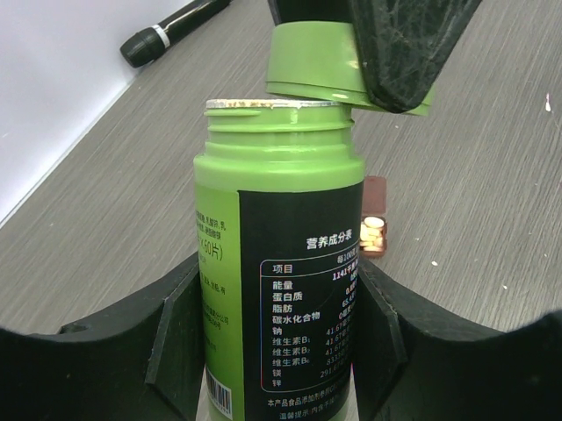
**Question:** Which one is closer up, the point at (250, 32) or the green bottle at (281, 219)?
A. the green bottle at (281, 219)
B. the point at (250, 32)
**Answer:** A

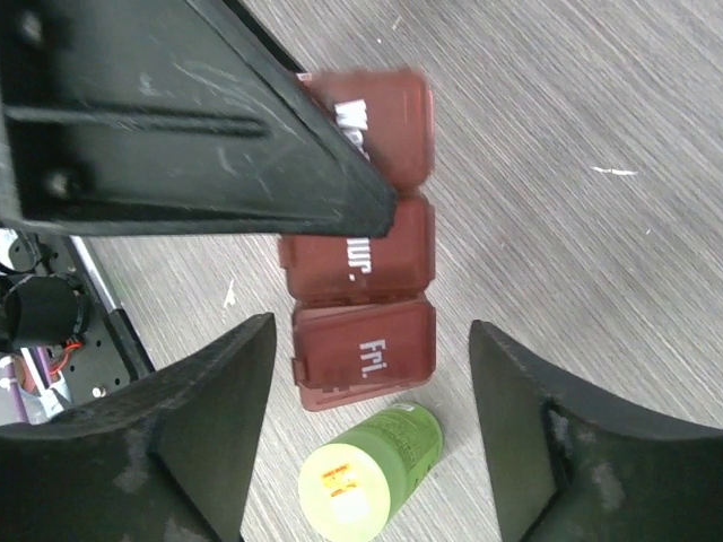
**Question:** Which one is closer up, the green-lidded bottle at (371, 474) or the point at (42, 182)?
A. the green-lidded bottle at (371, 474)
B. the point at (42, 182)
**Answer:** B

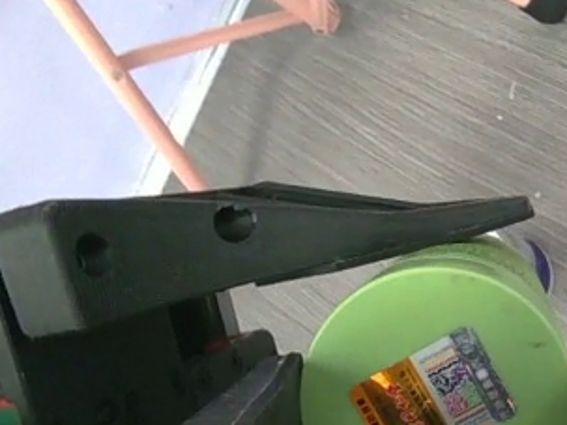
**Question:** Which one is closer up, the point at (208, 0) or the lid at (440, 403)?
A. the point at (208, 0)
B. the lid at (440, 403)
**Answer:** B

